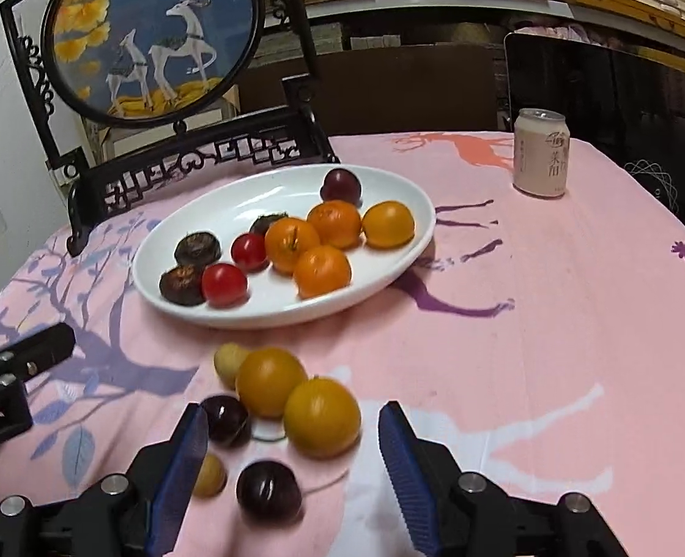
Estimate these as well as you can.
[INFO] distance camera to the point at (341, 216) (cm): 29
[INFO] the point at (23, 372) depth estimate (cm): 11
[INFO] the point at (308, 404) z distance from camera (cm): 16
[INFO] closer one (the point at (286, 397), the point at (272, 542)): point at (272, 542)
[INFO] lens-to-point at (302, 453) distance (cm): 17
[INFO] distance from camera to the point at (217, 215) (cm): 38
